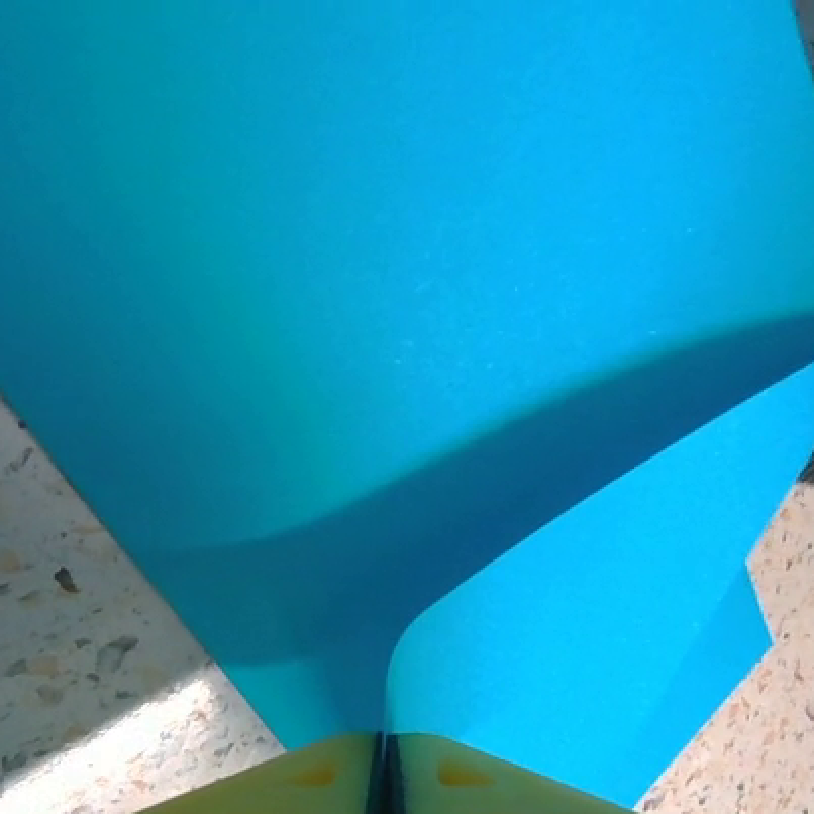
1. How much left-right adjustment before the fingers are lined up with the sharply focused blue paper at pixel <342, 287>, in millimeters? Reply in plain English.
Around 7 mm left.
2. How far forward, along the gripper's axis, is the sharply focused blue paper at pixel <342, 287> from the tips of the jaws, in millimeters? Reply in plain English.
Something like 40 mm.
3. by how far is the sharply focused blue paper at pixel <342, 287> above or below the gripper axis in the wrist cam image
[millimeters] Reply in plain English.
Estimate: 48 mm up.
